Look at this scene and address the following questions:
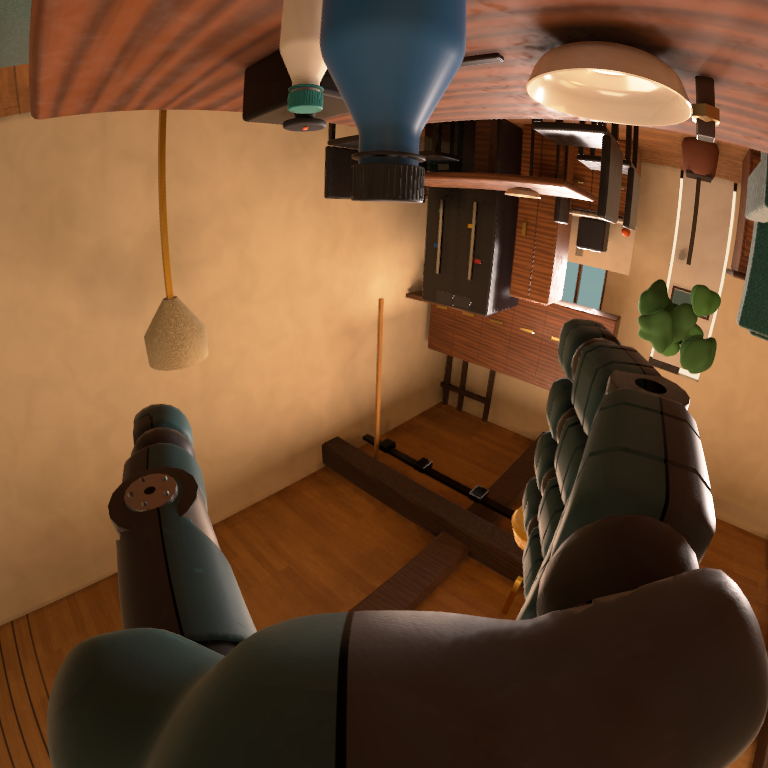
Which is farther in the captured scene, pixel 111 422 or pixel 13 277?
pixel 111 422

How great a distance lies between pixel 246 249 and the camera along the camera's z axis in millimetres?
3374

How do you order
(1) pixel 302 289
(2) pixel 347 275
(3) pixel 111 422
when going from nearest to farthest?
(3) pixel 111 422
(1) pixel 302 289
(2) pixel 347 275

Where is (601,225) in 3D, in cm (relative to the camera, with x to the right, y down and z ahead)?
(232.5, -169.4, 353.0)

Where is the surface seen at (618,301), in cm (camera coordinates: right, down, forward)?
(303.0, -106.6, 439.0)

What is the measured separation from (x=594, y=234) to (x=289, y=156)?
326.1 cm

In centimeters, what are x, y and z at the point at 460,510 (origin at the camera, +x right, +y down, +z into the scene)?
(81.1, 134.1, 397.3)

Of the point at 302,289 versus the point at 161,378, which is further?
the point at 302,289

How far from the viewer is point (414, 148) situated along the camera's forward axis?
14.4 cm

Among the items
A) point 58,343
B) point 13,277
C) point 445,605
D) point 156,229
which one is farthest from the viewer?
point 445,605

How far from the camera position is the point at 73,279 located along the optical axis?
2.280 metres

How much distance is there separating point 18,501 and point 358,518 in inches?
141.44

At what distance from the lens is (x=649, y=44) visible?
227 millimetres

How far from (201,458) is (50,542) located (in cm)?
186.0

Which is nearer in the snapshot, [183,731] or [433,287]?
[183,731]

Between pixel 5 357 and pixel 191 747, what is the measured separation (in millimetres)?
3477

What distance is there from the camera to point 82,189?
81.91 inches

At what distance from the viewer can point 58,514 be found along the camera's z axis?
259.2 cm

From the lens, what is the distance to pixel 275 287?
12.347ft

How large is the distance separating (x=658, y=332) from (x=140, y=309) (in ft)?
14.504

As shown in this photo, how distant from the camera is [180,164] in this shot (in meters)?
2.597

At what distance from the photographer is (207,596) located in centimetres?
7.6

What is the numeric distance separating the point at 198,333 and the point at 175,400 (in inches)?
50.99
